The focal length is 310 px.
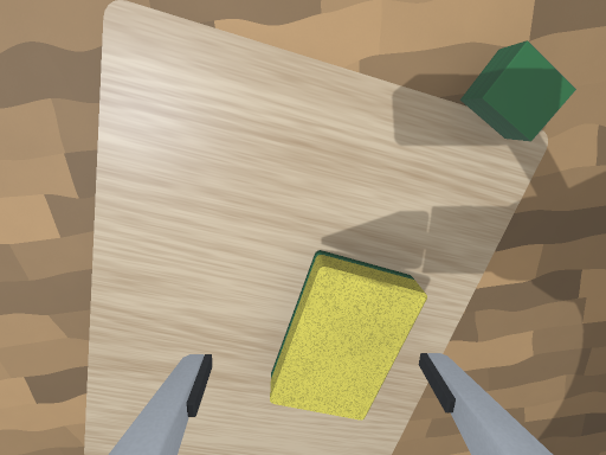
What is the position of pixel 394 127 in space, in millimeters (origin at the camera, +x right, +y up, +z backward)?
(53, 58, -179)

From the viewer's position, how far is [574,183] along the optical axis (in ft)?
0.66

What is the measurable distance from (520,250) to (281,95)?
0.626 ft

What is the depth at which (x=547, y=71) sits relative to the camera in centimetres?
15.2

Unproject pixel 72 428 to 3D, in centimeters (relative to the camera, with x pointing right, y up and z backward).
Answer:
(-18.3, -15.9, -24.5)

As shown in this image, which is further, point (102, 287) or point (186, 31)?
point (102, 287)

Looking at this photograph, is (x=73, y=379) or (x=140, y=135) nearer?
(x=140, y=135)

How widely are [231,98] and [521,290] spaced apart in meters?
0.24

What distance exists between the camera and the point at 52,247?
19.3cm

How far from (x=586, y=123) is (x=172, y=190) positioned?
25.3 cm

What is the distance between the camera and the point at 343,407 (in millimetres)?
216

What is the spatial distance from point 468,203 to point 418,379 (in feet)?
0.48

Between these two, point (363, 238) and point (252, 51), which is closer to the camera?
point (252, 51)

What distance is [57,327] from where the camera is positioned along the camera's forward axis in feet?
0.70

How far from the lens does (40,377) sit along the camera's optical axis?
0.743 ft

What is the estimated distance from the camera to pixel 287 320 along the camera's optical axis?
220 mm

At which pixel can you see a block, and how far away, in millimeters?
(517,93), 155 millimeters

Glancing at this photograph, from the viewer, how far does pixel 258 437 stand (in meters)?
0.26

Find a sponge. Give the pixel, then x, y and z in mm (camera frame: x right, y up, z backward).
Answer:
(343, 335), at (26, -68, -195)
